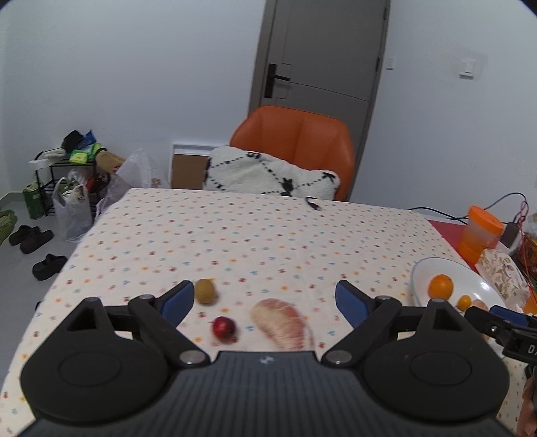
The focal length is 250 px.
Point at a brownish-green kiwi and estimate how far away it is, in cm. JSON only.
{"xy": [205, 291], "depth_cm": 25.1}
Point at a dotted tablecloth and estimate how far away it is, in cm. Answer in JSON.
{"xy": [269, 235], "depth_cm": 39.3}
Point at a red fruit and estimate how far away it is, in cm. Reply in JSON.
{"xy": [223, 328], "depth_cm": 21.4}
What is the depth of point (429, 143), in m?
1.048
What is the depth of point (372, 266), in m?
0.360
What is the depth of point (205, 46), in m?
1.241
